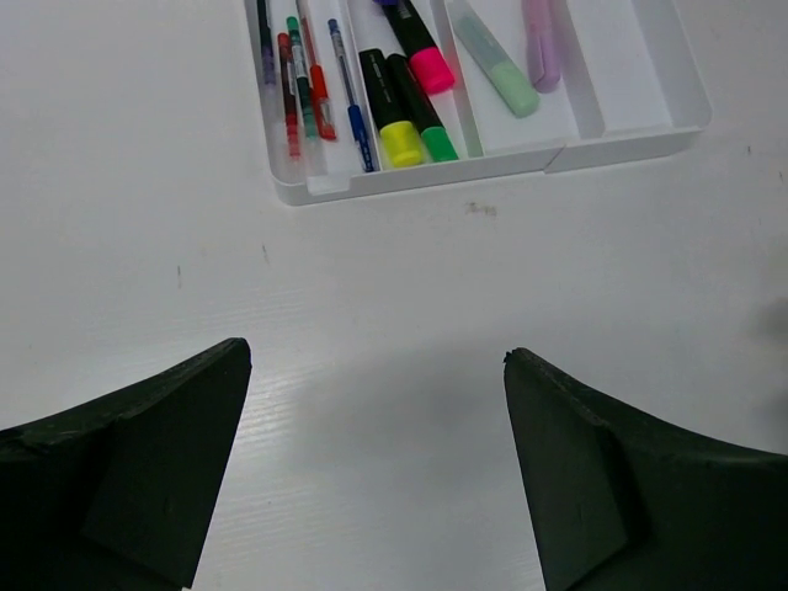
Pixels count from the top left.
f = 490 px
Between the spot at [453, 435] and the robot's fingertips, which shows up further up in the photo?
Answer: The robot's fingertips
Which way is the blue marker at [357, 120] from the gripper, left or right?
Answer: left
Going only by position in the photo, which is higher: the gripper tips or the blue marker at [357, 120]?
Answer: The blue marker at [357, 120]
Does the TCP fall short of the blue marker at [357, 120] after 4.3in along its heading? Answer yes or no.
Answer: Yes
